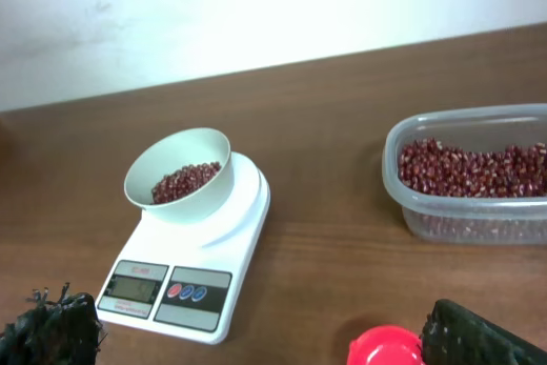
[request] How far must the jaws travel forward to reach the level of the bowl @ (196, 146)? Round it.
[reply] The bowl @ (196, 146) is 32 centimetres ahead.
[request] The scoop @ (385, 351), relative to the gripper: left side or right side?
[reply] My answer: right.
[request] State the distance between the gripper fingertips and the white scale @ (171, 285). Round it.
[reply] My estimate: 27 centimetres.
[request] aligned with the bowl @ (196, 146) within 5 centimetres?
[reply] Nope.
[request] How much farther forward along the approach axis is the scoop @ (385, 351) than the fingertips? Round it.
[reply] 10 centimetres or so.
